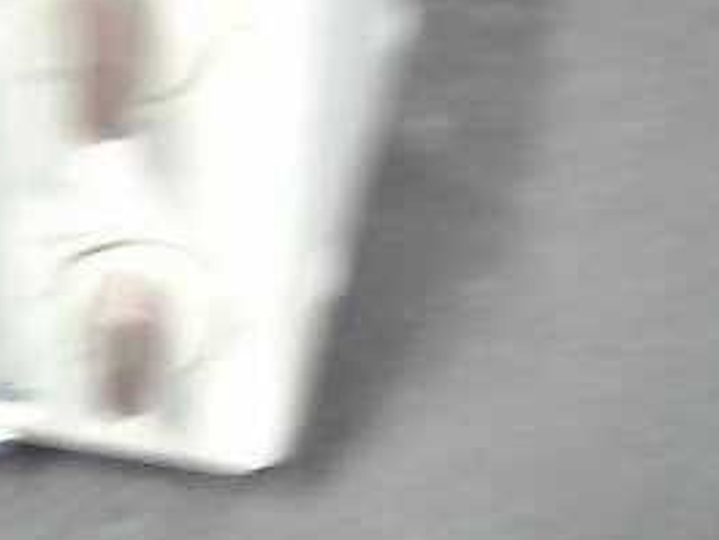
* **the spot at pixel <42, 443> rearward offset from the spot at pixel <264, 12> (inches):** 4.8
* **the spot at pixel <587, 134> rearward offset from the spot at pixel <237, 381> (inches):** 7.3
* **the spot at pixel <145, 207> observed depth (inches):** 9.7
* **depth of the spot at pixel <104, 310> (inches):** 9.9
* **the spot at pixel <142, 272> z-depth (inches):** 10.1
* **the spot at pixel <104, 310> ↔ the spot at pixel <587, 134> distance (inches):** 10.3
